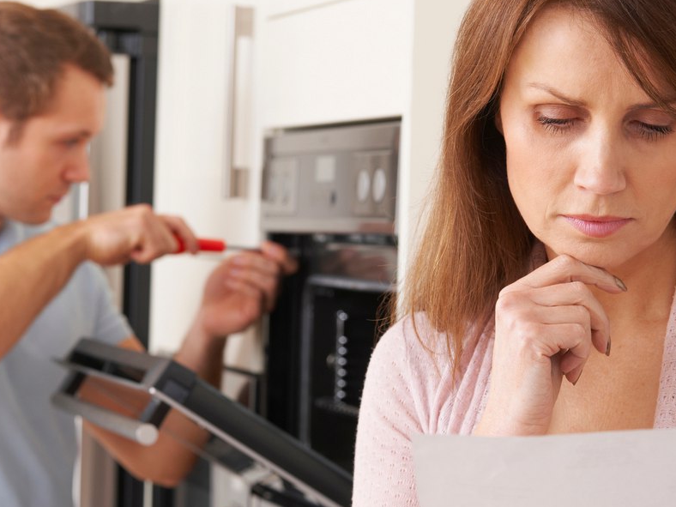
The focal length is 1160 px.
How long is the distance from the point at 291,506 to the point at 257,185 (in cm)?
46

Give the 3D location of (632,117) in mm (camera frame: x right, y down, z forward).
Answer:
(204, -94, 801)

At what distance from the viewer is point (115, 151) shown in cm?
195

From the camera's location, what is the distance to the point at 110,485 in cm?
193

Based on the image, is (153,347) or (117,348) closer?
(117,348)

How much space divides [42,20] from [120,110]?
27 cm

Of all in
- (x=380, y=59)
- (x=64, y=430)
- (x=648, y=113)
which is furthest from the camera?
(x=64, y=430)

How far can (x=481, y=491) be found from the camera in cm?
59

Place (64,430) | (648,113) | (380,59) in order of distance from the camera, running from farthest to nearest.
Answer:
(64,430) → (380,59) → (648,113)

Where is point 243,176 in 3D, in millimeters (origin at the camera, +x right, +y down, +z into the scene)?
(-140, -114, 1726)

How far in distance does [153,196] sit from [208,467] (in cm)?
48

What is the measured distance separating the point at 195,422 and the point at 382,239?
0.33m

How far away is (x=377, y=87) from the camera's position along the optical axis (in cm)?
138

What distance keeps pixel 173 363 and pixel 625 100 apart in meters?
0.74

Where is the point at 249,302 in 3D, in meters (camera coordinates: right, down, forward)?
(-0.13, 0.07, 1.69)

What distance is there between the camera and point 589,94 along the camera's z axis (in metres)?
0.79

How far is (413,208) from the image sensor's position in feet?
4.32

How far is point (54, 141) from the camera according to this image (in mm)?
1716

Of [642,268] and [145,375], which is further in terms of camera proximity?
[145,375]

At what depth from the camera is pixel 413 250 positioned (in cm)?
119

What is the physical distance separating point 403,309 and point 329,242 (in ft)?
1.73

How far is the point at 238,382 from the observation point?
177 cm

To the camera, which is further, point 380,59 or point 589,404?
point 380,59
